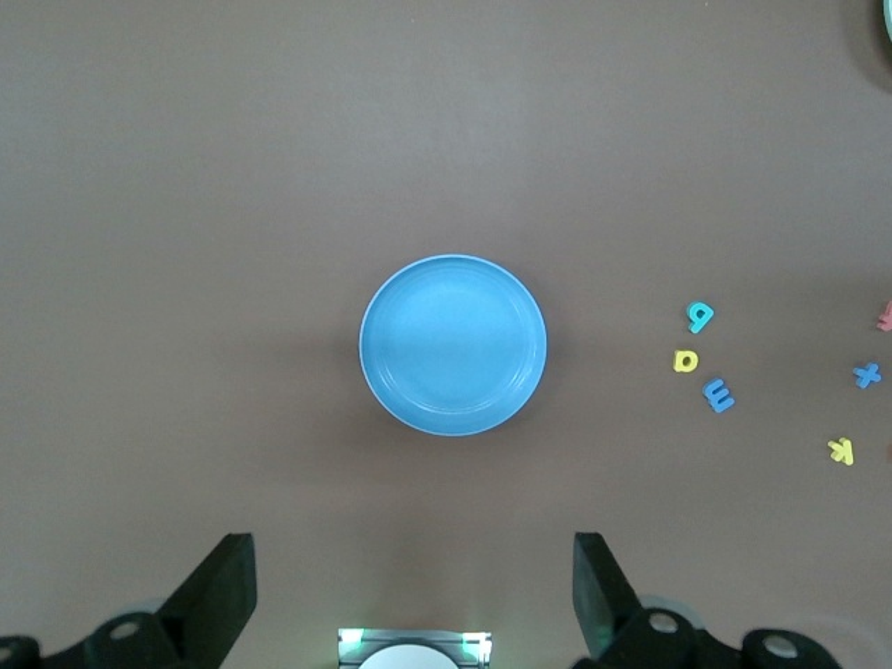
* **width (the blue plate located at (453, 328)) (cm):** 20
